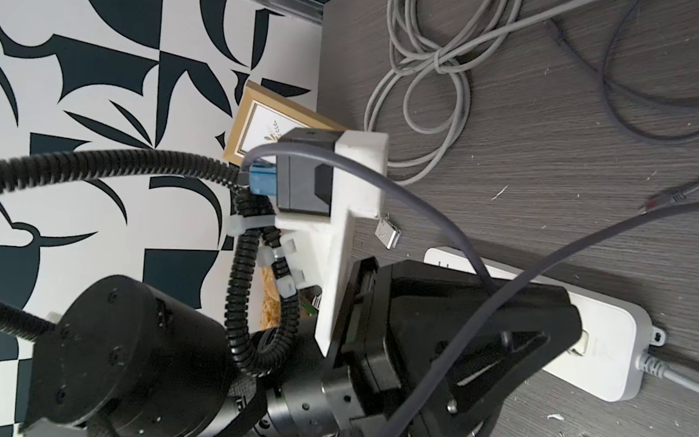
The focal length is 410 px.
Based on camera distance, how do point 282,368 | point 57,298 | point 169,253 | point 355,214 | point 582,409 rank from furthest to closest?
1. point 169,253
2. point 57,298
3. point 582,409
4. point 282,368
5. point 355,214

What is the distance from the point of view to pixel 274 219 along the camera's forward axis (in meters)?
0.173

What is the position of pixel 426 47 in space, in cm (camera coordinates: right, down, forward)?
(10.1, -21.3, 54.8)

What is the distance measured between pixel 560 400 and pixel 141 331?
390mm

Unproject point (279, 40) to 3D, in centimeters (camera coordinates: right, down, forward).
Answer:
(-14.6, -34.0, 82.9)

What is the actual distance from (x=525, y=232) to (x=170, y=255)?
1.953ft

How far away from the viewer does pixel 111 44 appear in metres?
0.657

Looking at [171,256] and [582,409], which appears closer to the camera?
[582,409]

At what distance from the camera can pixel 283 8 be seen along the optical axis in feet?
2.637

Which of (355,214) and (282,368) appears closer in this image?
(355,214)

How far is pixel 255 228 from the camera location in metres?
0.178

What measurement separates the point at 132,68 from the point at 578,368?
74.1 cm

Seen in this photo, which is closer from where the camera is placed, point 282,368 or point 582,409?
point 282,368

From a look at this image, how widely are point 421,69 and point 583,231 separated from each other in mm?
274

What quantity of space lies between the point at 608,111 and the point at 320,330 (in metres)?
0.332

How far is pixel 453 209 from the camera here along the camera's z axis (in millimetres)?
513

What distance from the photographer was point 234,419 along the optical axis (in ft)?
0.620

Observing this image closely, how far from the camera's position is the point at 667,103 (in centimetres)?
33.8

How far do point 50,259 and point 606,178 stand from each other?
75.5cm

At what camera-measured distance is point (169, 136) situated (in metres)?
0.721

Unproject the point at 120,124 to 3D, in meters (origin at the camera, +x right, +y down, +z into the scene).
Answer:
(-0.389, -0.148, 0.674)

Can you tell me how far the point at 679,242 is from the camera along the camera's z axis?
1.076 feet

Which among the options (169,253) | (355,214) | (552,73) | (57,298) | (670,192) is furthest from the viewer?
(169,253)
